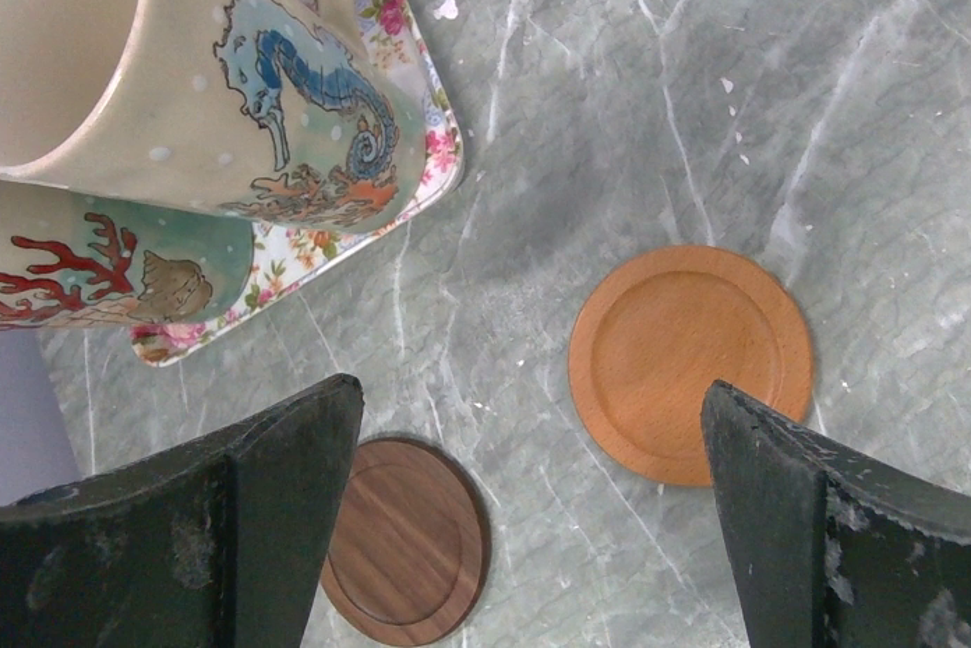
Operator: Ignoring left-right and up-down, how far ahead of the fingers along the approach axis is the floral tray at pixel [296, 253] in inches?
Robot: About 5.1 in.
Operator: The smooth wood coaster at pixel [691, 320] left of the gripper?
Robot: No.
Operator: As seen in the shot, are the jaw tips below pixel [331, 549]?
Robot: No.
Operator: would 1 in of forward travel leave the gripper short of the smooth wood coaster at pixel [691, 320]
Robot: Yes.
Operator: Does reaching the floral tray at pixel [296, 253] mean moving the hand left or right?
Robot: Left.
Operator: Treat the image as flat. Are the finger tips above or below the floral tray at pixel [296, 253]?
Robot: Below.
